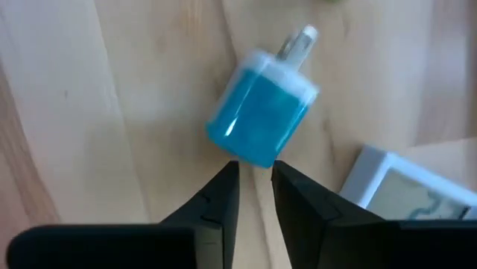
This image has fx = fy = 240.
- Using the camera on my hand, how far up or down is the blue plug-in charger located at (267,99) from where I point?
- Up 4 cm.
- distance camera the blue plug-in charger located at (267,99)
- Approximately 9 cm.
